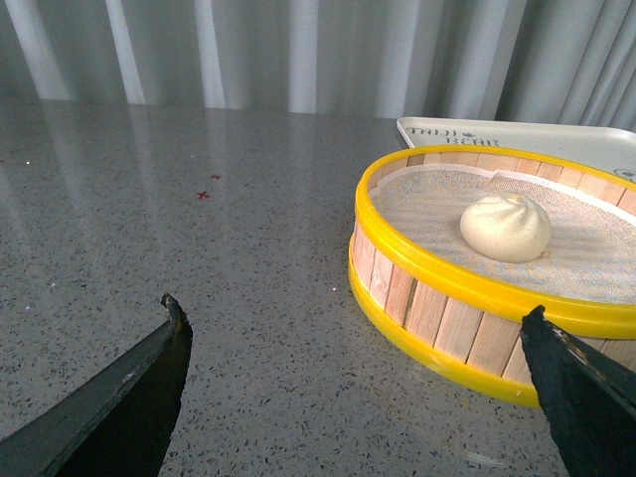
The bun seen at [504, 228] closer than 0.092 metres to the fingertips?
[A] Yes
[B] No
[B] No
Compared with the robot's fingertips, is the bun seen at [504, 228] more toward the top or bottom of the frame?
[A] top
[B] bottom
[A] top
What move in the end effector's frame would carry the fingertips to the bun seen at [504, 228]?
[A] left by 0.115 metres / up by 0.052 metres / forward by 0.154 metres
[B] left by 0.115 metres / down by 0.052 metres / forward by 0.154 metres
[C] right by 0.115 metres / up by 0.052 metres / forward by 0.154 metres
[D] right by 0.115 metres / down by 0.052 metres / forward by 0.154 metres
[D] right by 0.115 metres / down by 0.052 metres / forward by 0.154 metres
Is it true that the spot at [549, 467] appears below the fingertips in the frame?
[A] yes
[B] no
[A] yes
